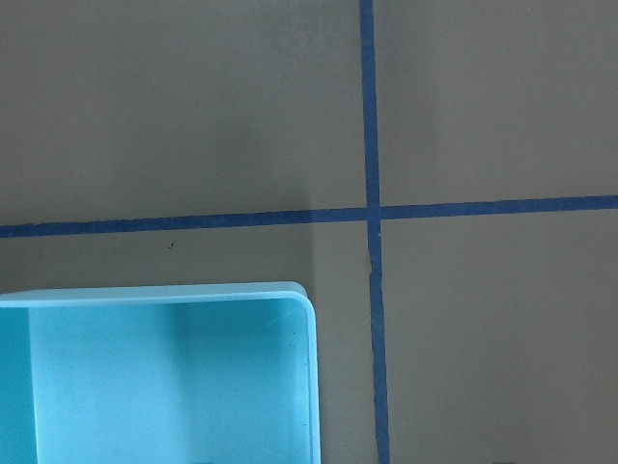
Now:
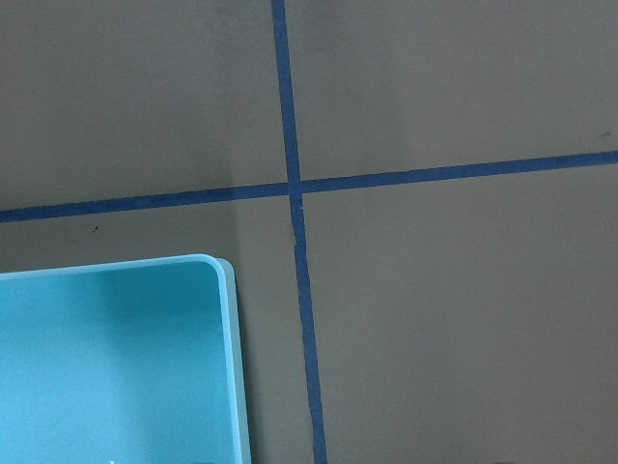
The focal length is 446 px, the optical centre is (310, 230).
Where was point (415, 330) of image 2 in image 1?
[492, 367]
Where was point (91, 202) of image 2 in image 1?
[168, 218]
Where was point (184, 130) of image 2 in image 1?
[264, 150]
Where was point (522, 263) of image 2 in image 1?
[611, 304]
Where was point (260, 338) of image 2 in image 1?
[329, 365]
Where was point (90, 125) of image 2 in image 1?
[171, 141]
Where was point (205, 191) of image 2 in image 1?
[281, 213]
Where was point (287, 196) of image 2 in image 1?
[365, 222]
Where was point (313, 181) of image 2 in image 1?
[393, 207]
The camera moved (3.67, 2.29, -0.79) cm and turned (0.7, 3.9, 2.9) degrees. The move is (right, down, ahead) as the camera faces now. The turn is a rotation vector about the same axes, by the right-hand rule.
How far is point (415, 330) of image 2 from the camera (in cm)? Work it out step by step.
Same point in image 1: (492, 367)
Lens distortion: small
Without the rotation = (492, 367) rotated by (-0.7, -3.9, -2.9) degrees = (465, 361)
Parallax in x = 465 - 415 = 50 px
Pixels from centre = 465 - 310 = 155 px
Depth = (focal length × move right - pixels from centre × move ahead) / parallax = (446 × 3.67 - 155 × (-0.79)) / 50 = (1636.82 - (-122.45)) / 50 = 1759.27 / 50 = 35.2 cm
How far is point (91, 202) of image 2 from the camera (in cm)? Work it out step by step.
Same point in image 1: (168, 218)
Lens distortion: small
Without the rotation = (168, 218) rotated by (-0.7, -3.9, -2.9) degrees = (134, 231)
Parallax in x = 134 - 91 = 43 px
Pixels from centre = 134 - 310 = -176 px
Depth = (focal length × move right - pixels from centre × move ahead) / parallax = (446 × 3.67 - (-176) × (-0.79)) / 43 = (1636.82 - 139.04) / 43 = 1497.78 / 43 = 34.8 cm
